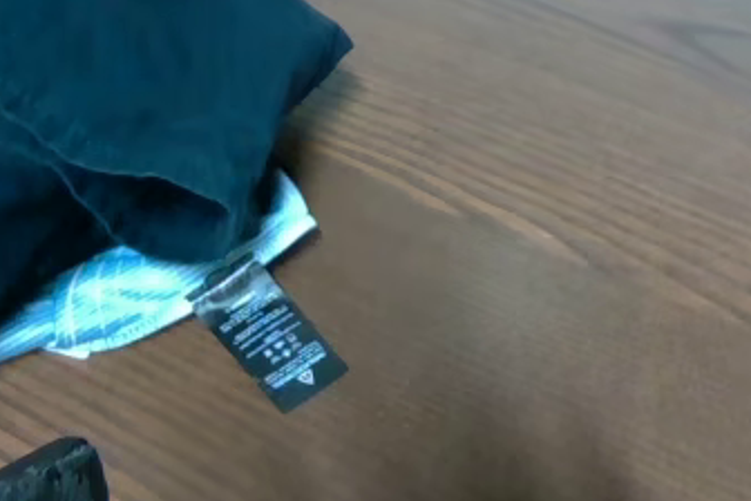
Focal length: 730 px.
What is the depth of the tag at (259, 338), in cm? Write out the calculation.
Real span: about 3.0 cm
Edges: (236, 358), (297, 306)
Apparent span = sqrt((297 - 236)^2 + (358 - 306)^2) = 80 px
Distance = focal length * real span / apparent span = 730 * 3.0 / 80 = 27.4 cm
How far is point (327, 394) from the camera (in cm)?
25.7
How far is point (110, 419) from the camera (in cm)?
23.8
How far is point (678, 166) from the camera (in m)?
0.387
